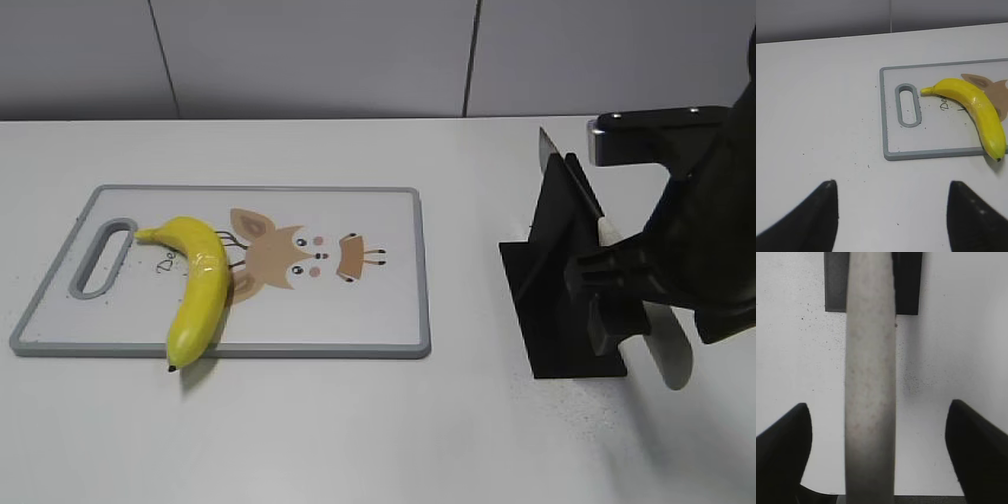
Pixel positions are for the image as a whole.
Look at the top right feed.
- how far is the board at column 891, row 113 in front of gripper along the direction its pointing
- Close to 36.8 cm.
